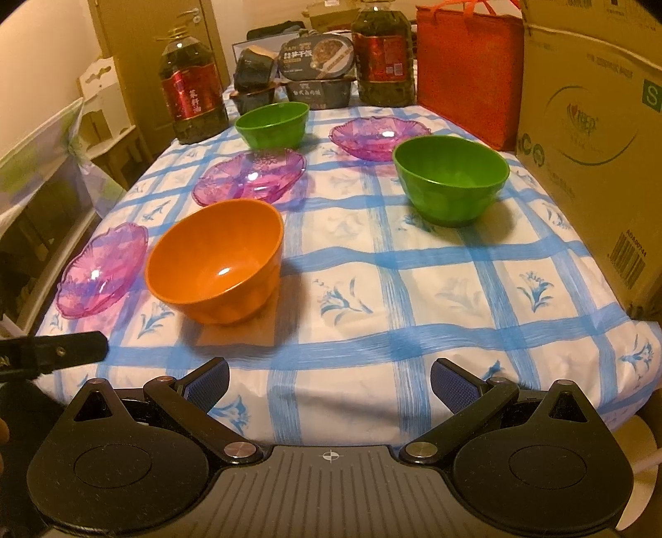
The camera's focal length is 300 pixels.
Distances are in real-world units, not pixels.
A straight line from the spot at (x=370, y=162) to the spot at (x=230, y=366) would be 39 cm long.
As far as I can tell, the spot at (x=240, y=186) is 49 cm from the camera.
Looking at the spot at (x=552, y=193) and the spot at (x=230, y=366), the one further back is the spot at (x=552, y=193).
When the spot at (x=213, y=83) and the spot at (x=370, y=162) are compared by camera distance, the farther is the spot at (x=213, y=83).
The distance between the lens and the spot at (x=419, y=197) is 34 cm.
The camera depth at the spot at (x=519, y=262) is 31 cm.
